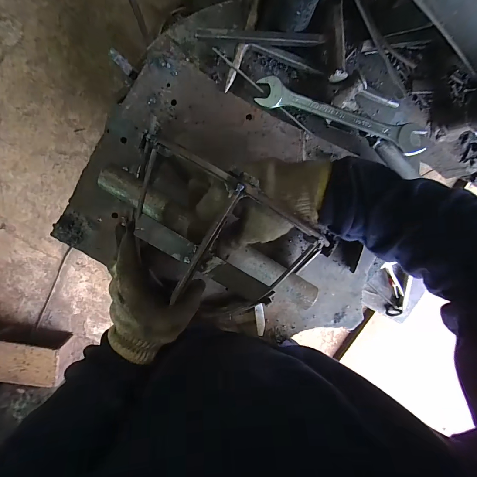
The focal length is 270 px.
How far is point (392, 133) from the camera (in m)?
0.332
